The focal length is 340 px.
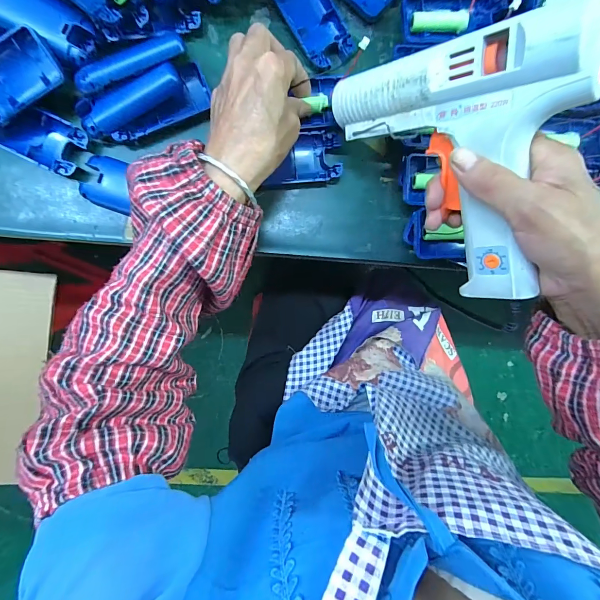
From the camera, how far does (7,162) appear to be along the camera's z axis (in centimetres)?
28.2

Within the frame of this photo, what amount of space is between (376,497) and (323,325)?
24.6cm

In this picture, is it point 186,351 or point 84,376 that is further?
point 186,351

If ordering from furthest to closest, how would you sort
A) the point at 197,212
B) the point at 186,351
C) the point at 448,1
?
1. the point at 186,351
2. the point at 448,1
3. the point at 197,212

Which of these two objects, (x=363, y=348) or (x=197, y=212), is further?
(x=363, y=348)

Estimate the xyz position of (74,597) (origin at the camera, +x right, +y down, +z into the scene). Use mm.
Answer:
(-107, 140, 169)

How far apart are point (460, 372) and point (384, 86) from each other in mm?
423

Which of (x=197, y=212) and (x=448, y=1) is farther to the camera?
(x=448, y=1)

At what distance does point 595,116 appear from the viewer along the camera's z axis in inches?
11.49

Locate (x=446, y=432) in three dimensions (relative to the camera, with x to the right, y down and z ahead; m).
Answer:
(0.146, 0.129, 0.336)

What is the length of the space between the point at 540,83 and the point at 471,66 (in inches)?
1.58

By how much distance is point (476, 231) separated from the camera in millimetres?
218

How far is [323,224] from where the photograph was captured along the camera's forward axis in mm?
313

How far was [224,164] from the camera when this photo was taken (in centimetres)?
22.2

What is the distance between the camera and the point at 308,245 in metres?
0.312

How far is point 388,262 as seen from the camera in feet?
1.034

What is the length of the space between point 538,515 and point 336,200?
269mm

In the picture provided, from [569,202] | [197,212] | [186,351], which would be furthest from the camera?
[186,351]

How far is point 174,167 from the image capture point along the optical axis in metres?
0.215

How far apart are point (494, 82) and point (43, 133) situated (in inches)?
13.65

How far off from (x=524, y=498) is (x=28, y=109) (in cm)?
46.4

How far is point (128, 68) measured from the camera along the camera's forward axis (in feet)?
0.852

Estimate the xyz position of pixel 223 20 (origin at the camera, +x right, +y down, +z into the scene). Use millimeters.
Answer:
(-69, -255, 294)
